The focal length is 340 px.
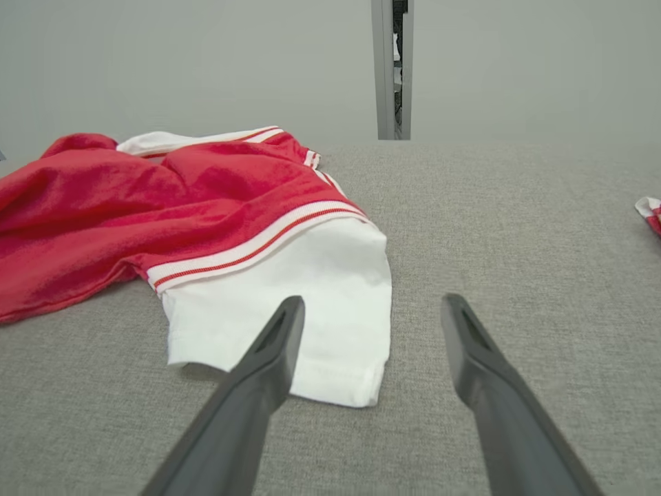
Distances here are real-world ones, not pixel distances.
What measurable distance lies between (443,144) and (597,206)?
17.4cm

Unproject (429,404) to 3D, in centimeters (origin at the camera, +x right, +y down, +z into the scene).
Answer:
(4.2, 6.7, 14.3)

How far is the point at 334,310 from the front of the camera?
181 millimetres

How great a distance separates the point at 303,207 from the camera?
0.204 metres

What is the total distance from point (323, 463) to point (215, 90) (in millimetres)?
713

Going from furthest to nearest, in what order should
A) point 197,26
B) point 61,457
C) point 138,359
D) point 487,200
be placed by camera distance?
point 197,26 > point 487,200 > point 138,359 > point 61,457

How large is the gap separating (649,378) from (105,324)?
276 millimetres

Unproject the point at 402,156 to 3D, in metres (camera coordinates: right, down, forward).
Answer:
(0.074, -0.095, 0.347)

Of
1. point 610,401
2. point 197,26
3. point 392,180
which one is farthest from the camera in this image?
point 197,26

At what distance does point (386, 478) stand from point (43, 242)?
0.880ft

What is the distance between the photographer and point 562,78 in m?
0.545

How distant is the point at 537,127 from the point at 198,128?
2.228ft

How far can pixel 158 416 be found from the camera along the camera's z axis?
0.524 ft

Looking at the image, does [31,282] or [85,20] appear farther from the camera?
[85,20]

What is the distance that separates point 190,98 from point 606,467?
0.801m

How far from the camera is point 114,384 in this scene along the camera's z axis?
0.175m

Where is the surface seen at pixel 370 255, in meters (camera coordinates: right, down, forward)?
(0.022, 0.004, 0.189)

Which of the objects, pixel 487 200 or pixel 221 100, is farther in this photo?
pixel 221 100

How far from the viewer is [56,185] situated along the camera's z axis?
250mm

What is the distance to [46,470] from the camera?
0.151 metres

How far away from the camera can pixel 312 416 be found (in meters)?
0.149

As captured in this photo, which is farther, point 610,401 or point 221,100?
point 221,100

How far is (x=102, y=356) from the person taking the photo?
188 millimetres
